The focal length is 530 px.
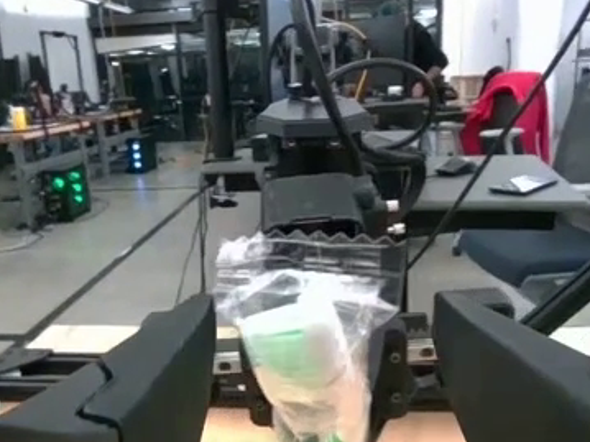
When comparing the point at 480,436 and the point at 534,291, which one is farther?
the point at 534,291

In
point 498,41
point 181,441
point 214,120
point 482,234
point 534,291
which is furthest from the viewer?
point 498,41

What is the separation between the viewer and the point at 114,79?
603.5cm

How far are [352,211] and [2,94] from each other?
5615mm

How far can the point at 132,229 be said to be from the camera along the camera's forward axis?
4.577m

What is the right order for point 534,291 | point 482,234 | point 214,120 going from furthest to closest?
point 482,234
point 534,291
point 214,120

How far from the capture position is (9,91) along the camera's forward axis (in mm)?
5042

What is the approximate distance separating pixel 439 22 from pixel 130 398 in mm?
6181

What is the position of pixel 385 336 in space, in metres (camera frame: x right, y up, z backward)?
(0.041, -0.052, -0.243)

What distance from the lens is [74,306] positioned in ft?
9.920

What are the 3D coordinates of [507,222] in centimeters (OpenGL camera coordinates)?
(42.3, -0.3, -108.3)

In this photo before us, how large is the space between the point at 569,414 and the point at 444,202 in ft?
3.505

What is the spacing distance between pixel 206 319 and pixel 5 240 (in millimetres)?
4941

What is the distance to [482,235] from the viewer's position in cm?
200.5

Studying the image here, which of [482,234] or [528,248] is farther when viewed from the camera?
[482,234]

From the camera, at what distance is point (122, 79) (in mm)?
6065

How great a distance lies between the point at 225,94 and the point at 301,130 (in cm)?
95.3

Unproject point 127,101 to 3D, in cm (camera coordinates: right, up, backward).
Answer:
(-195.5, 139.6, -610.0)

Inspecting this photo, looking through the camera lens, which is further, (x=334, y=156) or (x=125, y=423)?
(x=334, y=156)

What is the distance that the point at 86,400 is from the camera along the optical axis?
0.062m

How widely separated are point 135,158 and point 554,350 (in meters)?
6.463

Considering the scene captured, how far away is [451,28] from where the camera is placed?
5.676 meters

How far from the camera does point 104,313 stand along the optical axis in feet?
9.612
